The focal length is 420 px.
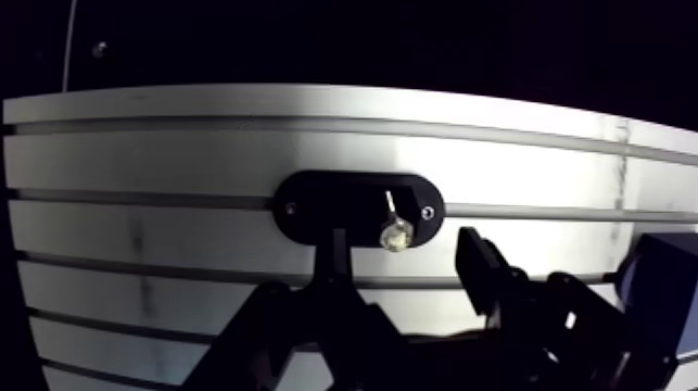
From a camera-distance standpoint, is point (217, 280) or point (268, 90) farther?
point (217, 280)

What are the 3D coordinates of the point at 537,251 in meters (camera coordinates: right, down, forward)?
(0.133, 0.039, 0.270)

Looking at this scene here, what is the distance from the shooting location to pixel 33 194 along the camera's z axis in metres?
0.25

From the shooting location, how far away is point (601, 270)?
276 mm

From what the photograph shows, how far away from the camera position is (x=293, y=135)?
24.9cm

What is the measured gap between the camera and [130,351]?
0.884ft

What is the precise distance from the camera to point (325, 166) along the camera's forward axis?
25.3 cm

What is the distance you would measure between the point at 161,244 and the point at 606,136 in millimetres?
320

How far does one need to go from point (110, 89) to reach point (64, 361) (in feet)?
0.74

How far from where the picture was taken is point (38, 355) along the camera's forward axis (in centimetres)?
26.8

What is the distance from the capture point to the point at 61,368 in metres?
0.27

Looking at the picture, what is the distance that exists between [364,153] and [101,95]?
0.590ft

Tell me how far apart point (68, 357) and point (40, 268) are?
0.262 feet

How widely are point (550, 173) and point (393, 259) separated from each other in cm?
12.3

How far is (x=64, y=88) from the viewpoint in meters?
0.24

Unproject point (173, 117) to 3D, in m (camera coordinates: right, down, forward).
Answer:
(-0.112, -0.050, 0.247)

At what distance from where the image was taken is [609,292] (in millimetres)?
281

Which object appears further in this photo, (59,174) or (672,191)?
(672,191)

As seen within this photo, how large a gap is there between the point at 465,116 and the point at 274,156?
0.12m

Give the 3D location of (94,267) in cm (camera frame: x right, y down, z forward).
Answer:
(-18.5, 5.2, 26.0)
